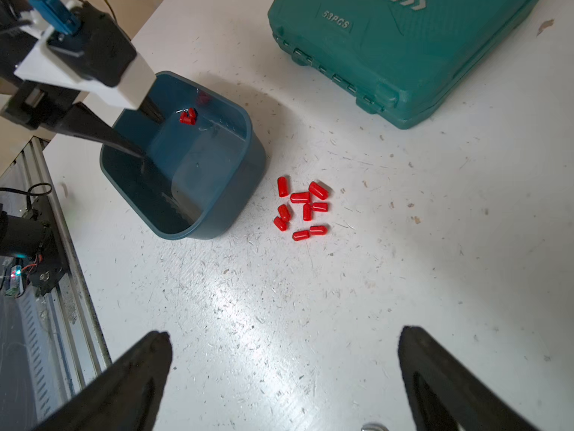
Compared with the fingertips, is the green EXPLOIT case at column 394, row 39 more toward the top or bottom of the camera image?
top
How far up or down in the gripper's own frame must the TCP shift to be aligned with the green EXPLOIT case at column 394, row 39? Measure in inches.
up: 4.4 in
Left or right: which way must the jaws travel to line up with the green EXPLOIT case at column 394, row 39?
right
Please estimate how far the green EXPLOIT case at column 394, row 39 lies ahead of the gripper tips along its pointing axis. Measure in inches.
8.8 in
